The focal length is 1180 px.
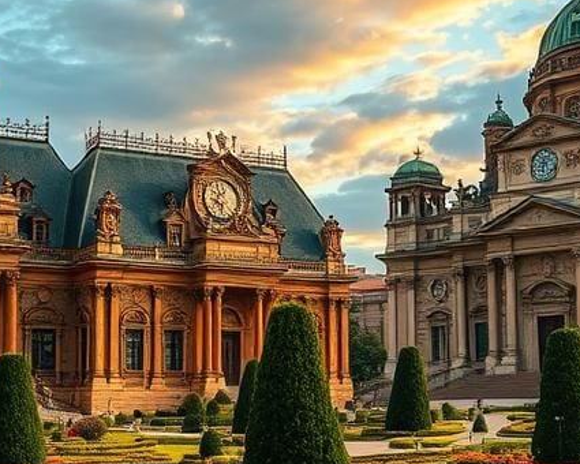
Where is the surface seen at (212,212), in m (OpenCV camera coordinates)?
(-4.28, -1.11, 65.26)

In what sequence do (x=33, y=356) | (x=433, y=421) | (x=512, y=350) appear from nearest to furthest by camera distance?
(x=433, y=421), (x=33, y=356), (x=512, y=350)

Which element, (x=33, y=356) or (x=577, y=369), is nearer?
(x=577, y=369)

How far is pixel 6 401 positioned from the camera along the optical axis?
29.4 m

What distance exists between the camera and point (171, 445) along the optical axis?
41.2 meters

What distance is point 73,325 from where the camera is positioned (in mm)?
62789

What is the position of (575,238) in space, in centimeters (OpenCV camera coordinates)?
(1824, 39, 7519)

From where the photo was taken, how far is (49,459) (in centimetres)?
3280

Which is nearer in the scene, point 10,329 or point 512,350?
point 10,329

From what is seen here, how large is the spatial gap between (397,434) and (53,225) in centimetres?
2916

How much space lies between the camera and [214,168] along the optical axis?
2577 inches

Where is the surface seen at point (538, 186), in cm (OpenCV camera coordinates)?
(1645, -303, 7774)

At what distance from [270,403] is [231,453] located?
1262cm

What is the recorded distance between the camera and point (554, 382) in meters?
28.3

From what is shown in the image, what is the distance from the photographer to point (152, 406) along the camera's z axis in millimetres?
61687

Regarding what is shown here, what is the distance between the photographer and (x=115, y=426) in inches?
2126

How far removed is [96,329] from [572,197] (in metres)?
32.6

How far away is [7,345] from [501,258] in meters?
35.7

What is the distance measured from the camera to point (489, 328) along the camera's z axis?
80.0 m

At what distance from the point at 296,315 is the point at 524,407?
41.1 metres

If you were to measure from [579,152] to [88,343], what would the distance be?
3423 centimetres

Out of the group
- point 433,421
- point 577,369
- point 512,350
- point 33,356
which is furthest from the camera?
point 512,350
